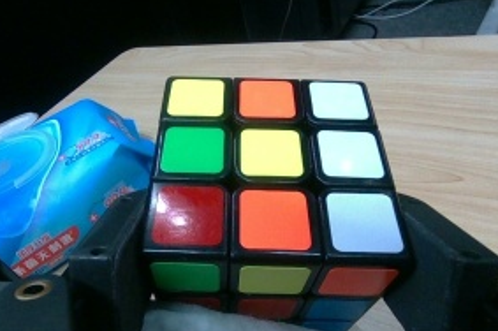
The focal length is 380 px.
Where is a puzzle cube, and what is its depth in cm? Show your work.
Position in the image: (275, 178)
Opposite edges: (153, 171), (400, 217)
Size in pixels = sqrt((400 - 153)^2 + (217 - 171)^2) = 251 px
Actual size ≈ 4.9 cm
Distance = focal length * actual size / size in pixels = 380 * 4.9 / 251 = 7.4 cm
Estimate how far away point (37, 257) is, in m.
0.274
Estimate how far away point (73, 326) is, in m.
0.055
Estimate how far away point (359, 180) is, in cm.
7.7
